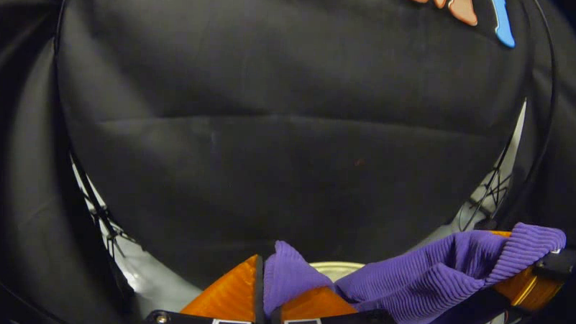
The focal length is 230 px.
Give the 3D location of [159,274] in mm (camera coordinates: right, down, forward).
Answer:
(-438, 454, 623)

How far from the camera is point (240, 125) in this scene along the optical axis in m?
0.379

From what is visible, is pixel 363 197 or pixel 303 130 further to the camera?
pixel 363 197

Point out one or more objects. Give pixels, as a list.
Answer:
- purple ribbed garment (433, 275)

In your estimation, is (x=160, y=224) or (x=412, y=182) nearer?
(x=160, y=224)

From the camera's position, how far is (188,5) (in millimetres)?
286

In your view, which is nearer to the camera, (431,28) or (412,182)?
(431,28)

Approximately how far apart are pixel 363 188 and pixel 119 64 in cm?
58.7

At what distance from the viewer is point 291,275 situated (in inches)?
4.37

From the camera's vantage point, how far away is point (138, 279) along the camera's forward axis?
582 millimetres

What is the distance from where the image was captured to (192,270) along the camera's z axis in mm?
522

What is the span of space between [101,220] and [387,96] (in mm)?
742

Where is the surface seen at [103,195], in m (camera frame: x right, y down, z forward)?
(-0.398, 0.088, 0.378)

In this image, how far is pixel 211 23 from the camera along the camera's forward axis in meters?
0.312

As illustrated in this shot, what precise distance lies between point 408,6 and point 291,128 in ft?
1.327

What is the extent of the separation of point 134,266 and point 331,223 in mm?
715

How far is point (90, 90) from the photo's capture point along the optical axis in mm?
302

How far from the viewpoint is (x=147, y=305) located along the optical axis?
0.508m
